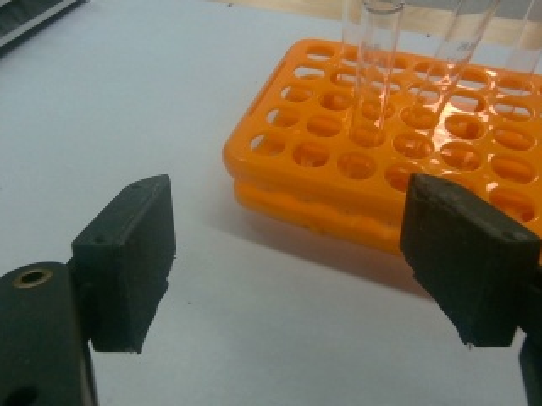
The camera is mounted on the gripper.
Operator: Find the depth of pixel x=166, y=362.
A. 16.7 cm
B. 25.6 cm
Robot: A
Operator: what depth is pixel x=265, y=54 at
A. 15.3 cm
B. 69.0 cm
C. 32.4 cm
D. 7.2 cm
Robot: C
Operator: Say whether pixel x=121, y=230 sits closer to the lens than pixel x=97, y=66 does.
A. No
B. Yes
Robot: B
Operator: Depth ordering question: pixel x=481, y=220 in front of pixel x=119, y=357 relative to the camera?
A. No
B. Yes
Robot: B
